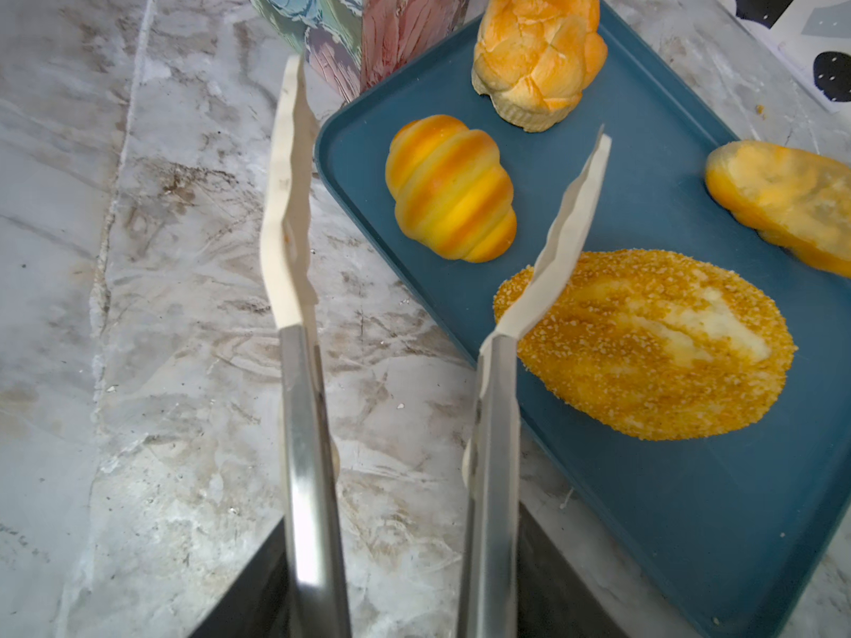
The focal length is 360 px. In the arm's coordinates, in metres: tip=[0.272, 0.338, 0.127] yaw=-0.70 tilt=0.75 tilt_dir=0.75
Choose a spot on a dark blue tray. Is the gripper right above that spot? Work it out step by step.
Dark blue tray: pixel (725, 510)
Where the gripper would land: (380, 470)
Gap right in the image ≈ 0.210 m
Gap up in the image ≈ -0.024 m
Image right, in the arm's axes = (cos(yaw), sin(yaw)) = (cos(-0.70), sin(-0.70)) = (0.765, -0.644)
Image up, in the arm's axes = (-sin(yaw), cos(yaw)) = (0.644, 0.765)
Move = gap right × image right + gap up × image up = 0.210 × (0.765, -0.644) + (-0.024) × (0.644, 0.765) = (0.145, -0.154) m
New position = tip + move = (0.272, 0.338) + (0.145, -0.154) = (0.417, 0.184) m
Length of the move = √(0.145² + (-0.154)²) = 0.212 m
Lined up (within 0.02 m)? 0.212 ≥ 0.02, so no
